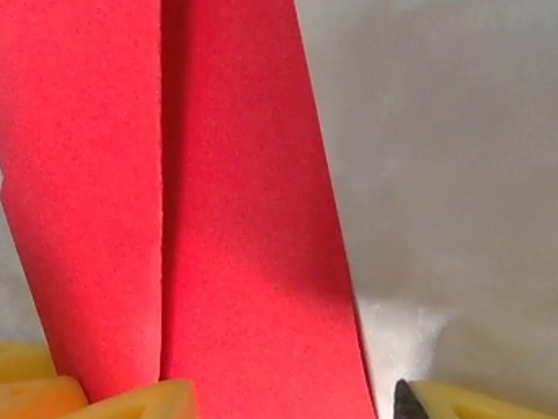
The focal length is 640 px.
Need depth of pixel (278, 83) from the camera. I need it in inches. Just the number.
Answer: 3.7
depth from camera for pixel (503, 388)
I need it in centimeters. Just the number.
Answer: 9.0
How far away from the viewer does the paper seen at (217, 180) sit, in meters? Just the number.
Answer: 0.109
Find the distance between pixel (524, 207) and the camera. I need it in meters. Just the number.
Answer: 0.078
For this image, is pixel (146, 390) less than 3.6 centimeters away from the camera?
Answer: No
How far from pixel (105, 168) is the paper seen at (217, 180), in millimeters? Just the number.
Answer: 30
